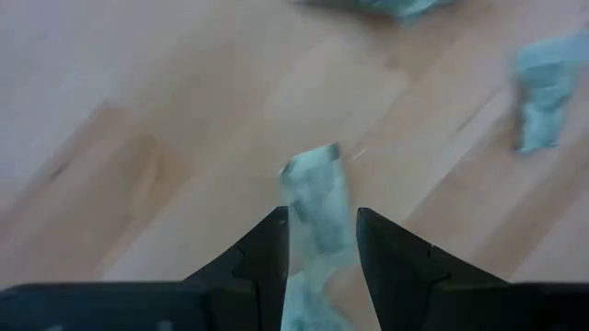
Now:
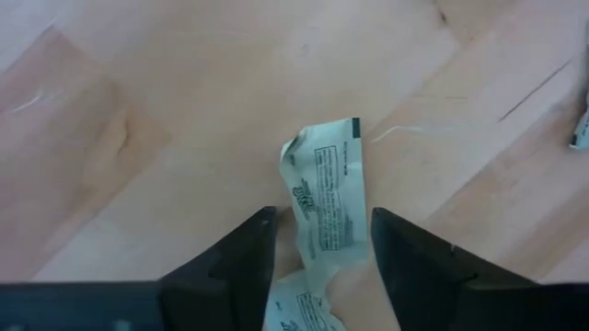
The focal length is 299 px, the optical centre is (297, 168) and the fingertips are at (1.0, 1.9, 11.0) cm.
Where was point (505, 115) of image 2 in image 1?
[457, 131]
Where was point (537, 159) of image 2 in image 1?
[490, 164]
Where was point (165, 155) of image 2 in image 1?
[189, 184]
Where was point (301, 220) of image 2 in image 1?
[298, 230]
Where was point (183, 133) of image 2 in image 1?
[202, 166]
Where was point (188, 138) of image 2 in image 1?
[206, 170]
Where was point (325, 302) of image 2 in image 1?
[325, 299]
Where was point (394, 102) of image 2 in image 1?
[362, 130]
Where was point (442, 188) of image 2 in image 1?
[413, 193]
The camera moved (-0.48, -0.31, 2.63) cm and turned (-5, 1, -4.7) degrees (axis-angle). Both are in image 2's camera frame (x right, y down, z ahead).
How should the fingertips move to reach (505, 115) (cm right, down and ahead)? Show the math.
Match in image 1: (457, 131)
Lens distortion: small
Without the rotation = (457, 131) rotated by (5, -1, 4.7) degrees = (456, 118)
Shift in x = 456 − 505 = -49 px
Pixels from centre = 456 − 297 = 159 px
Depth = (focal length × move right − pixels from centre × move ahead) ÷ shift = (299 × (-0.48) − 159 × 2.63) ÷ (-49) = (-143.52 − 418.17) ÷ (-49) = -561.69 ÷ (-49) = 11.5 cm
Right of the camera = (x − centre x) × depth ÷ focal length = (505 − 297) × 11.5 ÷ 299 = 8.0 cm
Down from the camera = (y − centre y) × depth ÷ focal length = (115 − 168) × 11.5 ÷ 299 = -2.0 cm
Offset = (right, down, depth) − fingertips = (8.0, -2.0, 11.5) − (1.0, 1.9, 11.0) = (7.0, -3.9, 0.5) cm
Would the fingertips close on that exact spot? no
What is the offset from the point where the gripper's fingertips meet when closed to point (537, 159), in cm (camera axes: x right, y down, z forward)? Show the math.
Match in image 1: (490, 164)
Lens distortion: small
Without the rotation = (490, 164) rotated by (5, -1, 4.7) degrees = (484, 154)
Shift in x = 484 − 537 = -53 px
Pixels from centre = 484 − 297 = 187 px
Depth = (focal length × move right − pixels from centre × move ahead) ÷ shift = (299 × (-0.48) − 187 × 2.63) ÷ (-53) = (-143.52 − 491.81) ÷ (-53) = -635.33 ÷ (-53) = 12.0 cm
Right of the camera ≈ 9.8 cm
Down from the camera ≈ -0.4 cm
Offset = (right, down, depth) − fingertips = (9.8, -0.4, 12.0) − (1.0, 1.9, 11.0) = (8.8, -2.3, 1.0) cm
Would the fingertips close on that exact spot? no
